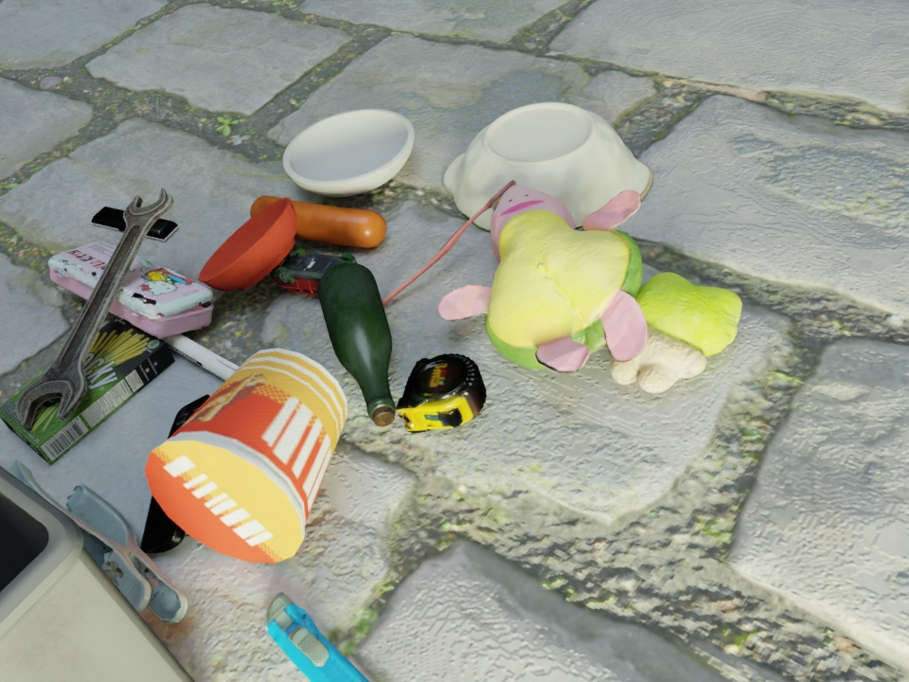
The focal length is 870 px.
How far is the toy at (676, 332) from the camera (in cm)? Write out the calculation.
Edge pixels: (688, 280), (646, 392)
Real span ≈ 9.4 cm
Apparent span = √((688 - 646)² + (392 - 280)²) = 120 px
Distance = focal length · real span / apparent span = 870 · 9.4 / 120 = 68.2 cm
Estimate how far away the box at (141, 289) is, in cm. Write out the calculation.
Edge pixels: (52, 256), (210, 322)
Real span ≈ 17.4 cm
Apparent span = √((210 - 52)² + (322 - 256)²) = 171 px
Distance = focal length · real span / apparent span = 870 · 17.4 / 171 = 88.5 cm
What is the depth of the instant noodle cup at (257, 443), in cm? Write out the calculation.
Edge pixels: (186, 533), (338, 382)
Real span ≈ 16.2 cm
Apparent span = √((338 - 186)² + (533 - 382)²) = 214 px
Distance = focal length · real span / apparent span = 870 · 16.2 / 214 = 65.9 cm
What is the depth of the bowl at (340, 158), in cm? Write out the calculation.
Edge pixels: (282, 165), (415, 136)
Real span ≈ 15.2 cm
Apparent span = √((415 - 282)² + (165 - 136)²) = 136 px
Distance = focal length · real span / apparent span = 870 · 15.2 / 136 = 97.2 cm
